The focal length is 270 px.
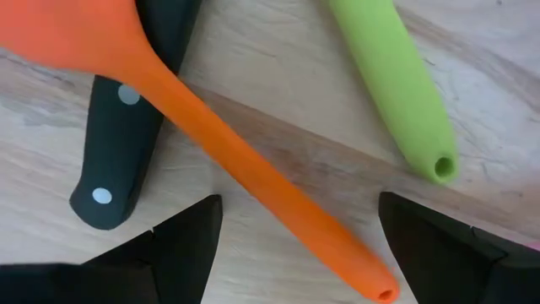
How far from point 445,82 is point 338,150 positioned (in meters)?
0.04

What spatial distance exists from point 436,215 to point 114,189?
0.11m

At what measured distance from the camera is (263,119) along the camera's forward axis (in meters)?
0.10

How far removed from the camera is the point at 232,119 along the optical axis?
0.10m

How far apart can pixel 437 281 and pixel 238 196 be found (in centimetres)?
7.4

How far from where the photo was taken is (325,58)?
94 millimetres

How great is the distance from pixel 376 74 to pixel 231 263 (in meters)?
0.10

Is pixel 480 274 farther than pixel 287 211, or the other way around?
pixel 287 211

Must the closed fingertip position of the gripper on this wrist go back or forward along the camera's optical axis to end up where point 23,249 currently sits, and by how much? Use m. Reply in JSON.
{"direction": "forward", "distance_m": 0.020}

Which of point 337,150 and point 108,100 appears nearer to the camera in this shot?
point 108,100

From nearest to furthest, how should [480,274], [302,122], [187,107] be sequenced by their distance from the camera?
1. [480,274]
2. [187,107]
3. [302,122]

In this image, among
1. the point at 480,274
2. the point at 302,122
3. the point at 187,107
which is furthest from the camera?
the point at 302,122

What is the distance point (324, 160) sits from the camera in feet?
0.35

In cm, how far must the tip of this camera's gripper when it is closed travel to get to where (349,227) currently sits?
2.7

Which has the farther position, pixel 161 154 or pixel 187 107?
pixel 161 154

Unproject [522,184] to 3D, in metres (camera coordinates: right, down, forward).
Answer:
(0.099, 0.012, 0.107)

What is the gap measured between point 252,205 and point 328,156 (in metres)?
0.04

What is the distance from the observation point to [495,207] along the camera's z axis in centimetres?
11.1

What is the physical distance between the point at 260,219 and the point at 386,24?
0.09 m

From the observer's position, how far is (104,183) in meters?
0.10

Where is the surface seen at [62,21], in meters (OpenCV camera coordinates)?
(-0.052, -0.033, 0.067)

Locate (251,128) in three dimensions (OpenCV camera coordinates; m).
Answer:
(-0.008, -0.010, 0.103)

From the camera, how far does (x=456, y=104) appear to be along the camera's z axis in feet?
0.32

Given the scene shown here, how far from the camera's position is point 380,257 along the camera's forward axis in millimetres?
122

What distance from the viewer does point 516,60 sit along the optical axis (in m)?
0.09

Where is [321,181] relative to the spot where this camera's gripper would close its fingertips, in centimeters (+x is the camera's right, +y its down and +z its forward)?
(0.9, -0.8, 0.1)

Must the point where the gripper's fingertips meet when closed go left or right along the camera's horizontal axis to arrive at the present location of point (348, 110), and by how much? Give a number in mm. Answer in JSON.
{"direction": "right", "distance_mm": 18}
